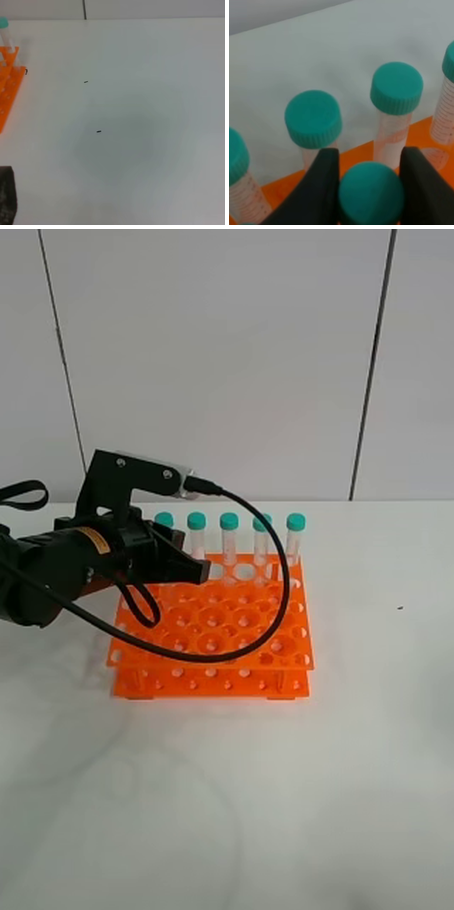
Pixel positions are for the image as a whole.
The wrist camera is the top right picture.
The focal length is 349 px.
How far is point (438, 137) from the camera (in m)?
0.195
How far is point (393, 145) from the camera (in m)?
0.164
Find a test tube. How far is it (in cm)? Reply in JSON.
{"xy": [371, 193], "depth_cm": 10.4}
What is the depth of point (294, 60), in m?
0.307
